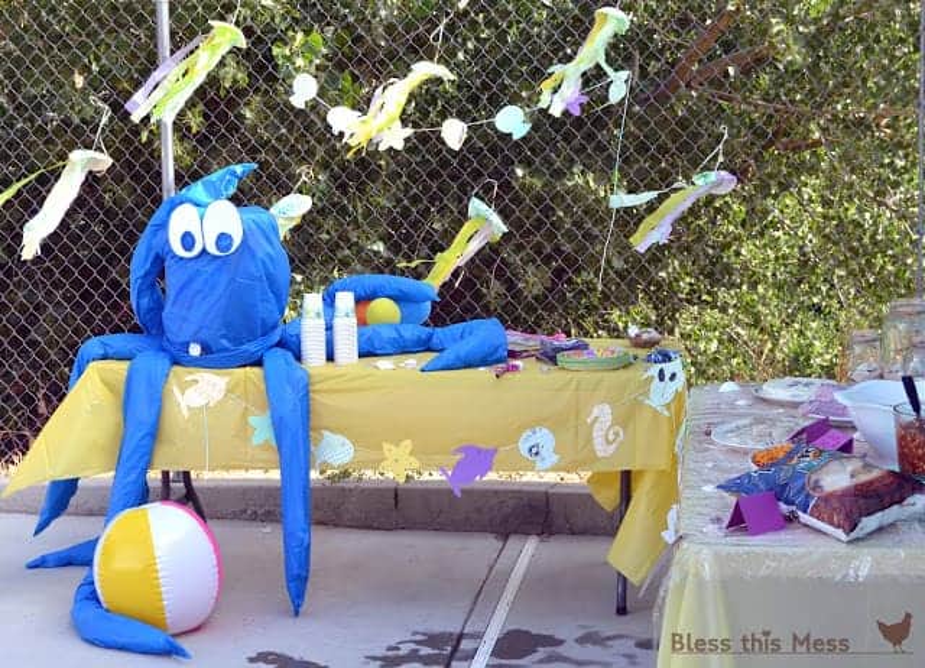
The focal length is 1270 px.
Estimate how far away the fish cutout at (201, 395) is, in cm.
384.8
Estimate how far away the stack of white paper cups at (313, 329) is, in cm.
388.5
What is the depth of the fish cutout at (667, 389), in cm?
368.9
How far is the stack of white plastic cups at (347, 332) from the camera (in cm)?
391.0
